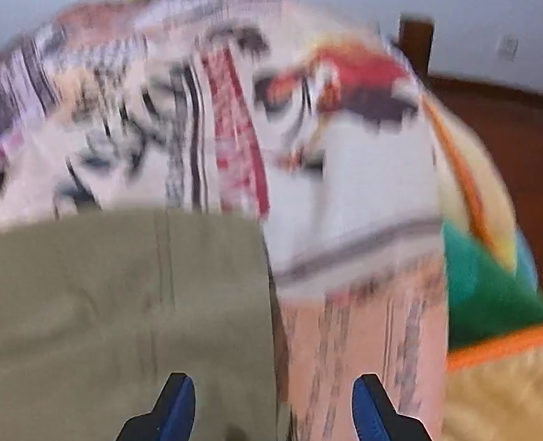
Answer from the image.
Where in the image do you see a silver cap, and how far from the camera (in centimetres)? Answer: I'd need a view that shows the silver cap, and this one doesn't.
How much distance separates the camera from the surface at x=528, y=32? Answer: ~119.0 cm
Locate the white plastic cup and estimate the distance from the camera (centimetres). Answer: I don't see any white plastic cup in this image.
